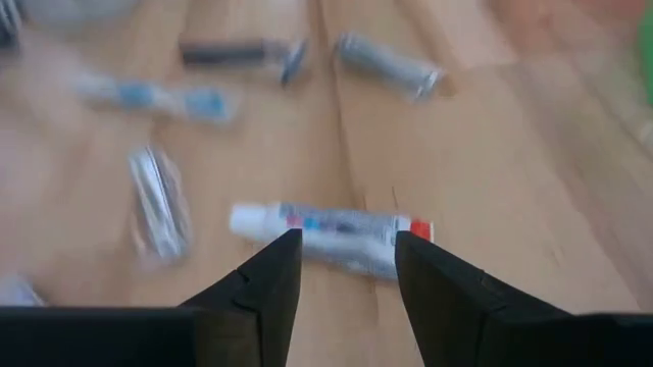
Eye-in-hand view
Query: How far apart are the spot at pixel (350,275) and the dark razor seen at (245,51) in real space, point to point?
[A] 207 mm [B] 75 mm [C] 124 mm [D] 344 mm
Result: A
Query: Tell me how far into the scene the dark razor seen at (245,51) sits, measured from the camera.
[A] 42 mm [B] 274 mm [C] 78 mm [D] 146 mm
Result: B
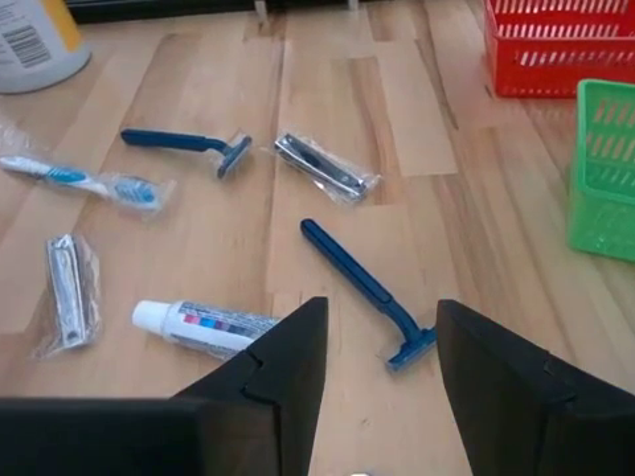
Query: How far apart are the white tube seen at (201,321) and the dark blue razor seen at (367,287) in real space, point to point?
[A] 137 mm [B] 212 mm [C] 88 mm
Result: C
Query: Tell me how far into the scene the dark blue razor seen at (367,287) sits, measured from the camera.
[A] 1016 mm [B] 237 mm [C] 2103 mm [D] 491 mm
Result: B
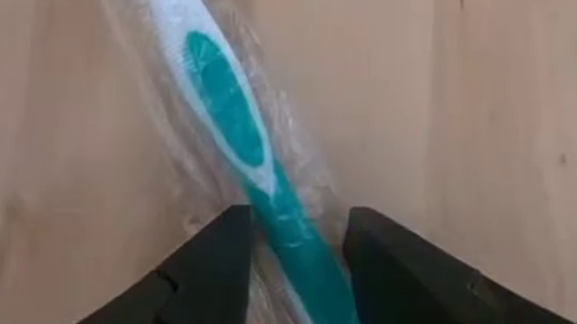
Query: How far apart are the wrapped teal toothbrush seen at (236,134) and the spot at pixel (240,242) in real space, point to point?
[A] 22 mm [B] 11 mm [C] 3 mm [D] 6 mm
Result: A
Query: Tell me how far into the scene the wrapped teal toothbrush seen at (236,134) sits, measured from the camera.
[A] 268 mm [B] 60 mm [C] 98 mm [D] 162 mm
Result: C
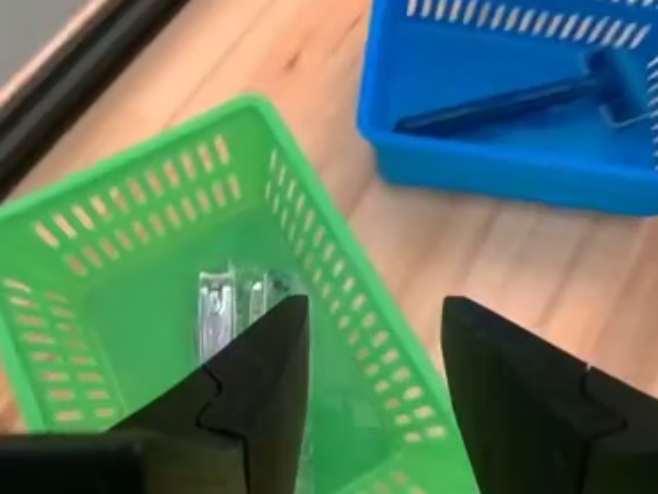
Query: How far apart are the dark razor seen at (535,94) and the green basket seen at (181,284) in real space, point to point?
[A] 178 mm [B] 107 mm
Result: A
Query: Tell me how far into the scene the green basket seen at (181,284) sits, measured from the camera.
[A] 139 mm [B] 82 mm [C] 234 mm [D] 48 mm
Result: C
